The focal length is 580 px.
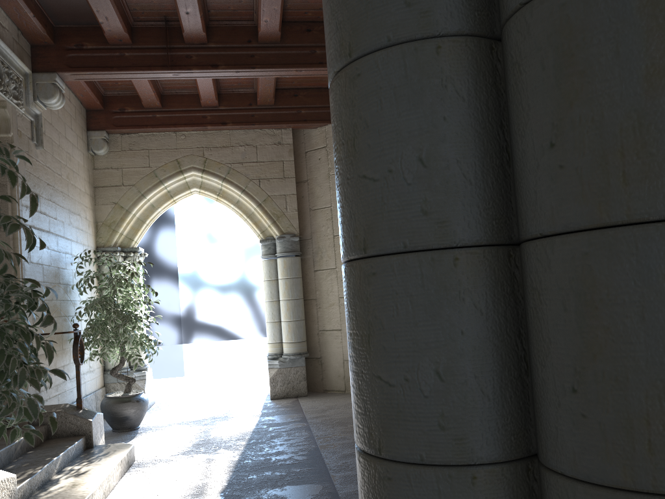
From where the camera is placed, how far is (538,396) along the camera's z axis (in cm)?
59

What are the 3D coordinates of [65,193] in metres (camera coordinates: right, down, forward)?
(-2.36, -0.73, 5.10)

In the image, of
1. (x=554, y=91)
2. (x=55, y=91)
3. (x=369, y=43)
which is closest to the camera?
(x=554, y=91)

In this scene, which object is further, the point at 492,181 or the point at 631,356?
the point at 492,181

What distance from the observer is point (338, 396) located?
6.08 meters

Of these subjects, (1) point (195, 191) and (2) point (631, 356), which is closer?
(2) point (631, 356)

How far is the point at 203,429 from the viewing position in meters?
4.87

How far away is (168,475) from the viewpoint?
3.58 meters

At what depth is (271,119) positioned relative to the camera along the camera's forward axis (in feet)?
20.3

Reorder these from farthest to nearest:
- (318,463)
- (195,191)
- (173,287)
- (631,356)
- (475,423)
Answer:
(173,287), (195,191), (318,463), (475,423), (631,356)

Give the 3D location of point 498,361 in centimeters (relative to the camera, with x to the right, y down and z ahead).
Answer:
(18, 9, 61)

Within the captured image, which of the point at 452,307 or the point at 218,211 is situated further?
the point at 218,211

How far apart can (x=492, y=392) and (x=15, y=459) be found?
3.60 m

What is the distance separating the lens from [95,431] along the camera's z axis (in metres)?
4.07

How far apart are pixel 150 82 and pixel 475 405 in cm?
548

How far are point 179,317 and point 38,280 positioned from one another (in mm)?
3632

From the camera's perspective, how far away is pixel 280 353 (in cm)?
634

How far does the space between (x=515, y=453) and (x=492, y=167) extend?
309mm

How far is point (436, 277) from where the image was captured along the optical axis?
620mm

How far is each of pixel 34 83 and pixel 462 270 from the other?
477 centimetres

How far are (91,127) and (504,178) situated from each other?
610cm

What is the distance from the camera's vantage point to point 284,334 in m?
6.25

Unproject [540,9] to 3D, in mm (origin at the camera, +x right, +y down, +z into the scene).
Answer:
(200, -256, 552)
